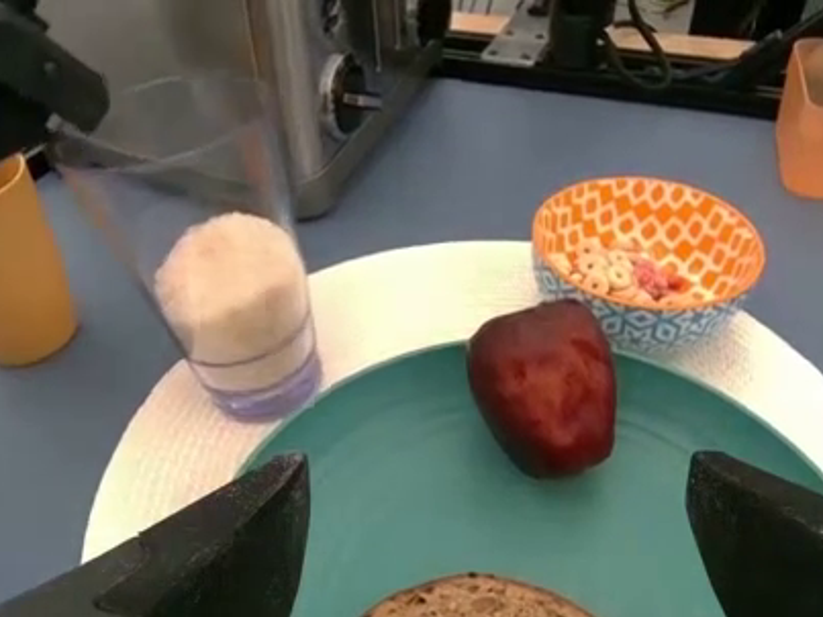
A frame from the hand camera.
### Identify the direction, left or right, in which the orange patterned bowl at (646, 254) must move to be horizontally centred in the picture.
left

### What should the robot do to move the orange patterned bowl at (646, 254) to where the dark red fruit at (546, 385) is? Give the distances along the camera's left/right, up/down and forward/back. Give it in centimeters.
8.7 centimeters left / 7.9 centimeters down / 14.4 centimeters back

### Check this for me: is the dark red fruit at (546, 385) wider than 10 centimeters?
nope

